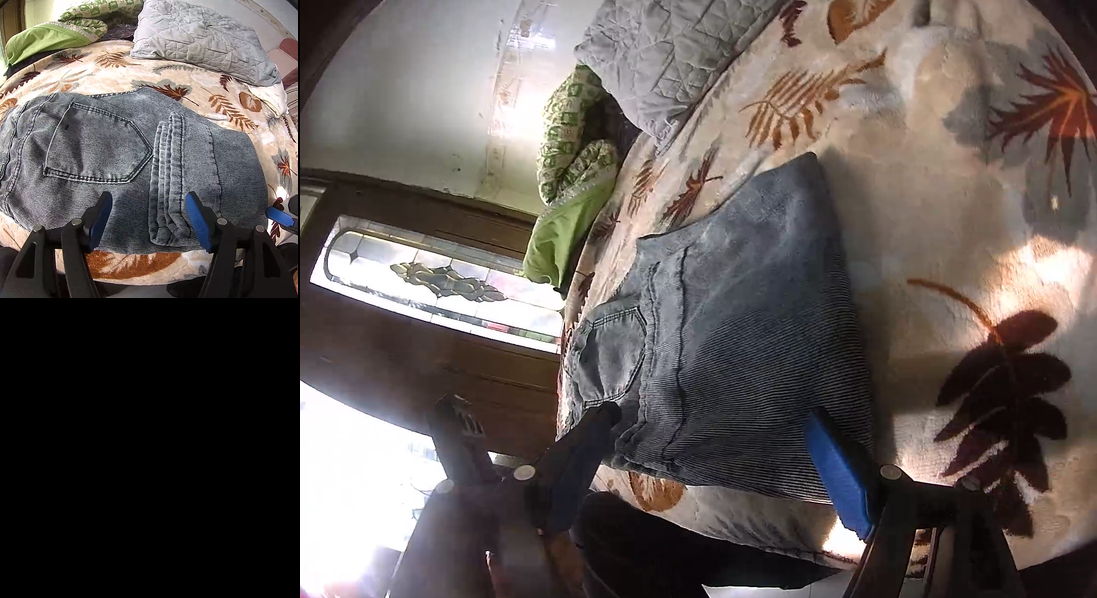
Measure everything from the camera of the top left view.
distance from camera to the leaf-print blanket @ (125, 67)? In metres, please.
Maybe 0.351 m.
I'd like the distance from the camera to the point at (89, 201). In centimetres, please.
Approximately 12.3 cm.
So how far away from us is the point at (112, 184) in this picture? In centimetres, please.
Its depth is about 14.3 cm.
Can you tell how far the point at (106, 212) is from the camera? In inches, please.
3.5 in from the camera.
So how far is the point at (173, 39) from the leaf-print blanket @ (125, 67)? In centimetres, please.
The distance is about 19.7 cm.
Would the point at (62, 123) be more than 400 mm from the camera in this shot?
Nope
